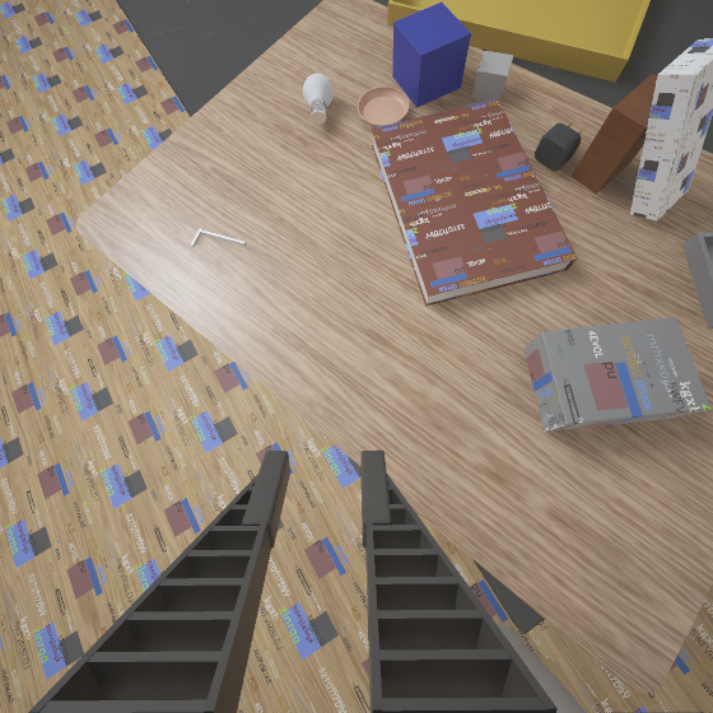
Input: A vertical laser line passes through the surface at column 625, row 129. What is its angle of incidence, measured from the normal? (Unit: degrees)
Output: 90
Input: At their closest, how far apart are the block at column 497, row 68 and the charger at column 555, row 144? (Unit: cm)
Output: 7.2
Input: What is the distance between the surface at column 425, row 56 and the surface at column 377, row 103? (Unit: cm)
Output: 6.8
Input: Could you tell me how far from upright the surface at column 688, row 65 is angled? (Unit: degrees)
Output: 64
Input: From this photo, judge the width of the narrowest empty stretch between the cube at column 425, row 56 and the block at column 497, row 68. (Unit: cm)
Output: 1.5
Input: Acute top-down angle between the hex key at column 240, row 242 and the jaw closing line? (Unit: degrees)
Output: 19
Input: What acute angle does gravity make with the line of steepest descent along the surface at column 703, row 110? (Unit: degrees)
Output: 26
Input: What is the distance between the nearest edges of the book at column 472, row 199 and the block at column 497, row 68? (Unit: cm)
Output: 1.9
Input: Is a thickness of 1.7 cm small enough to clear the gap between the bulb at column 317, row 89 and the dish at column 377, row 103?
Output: yes
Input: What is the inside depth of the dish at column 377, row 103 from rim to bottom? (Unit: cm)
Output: 0.7
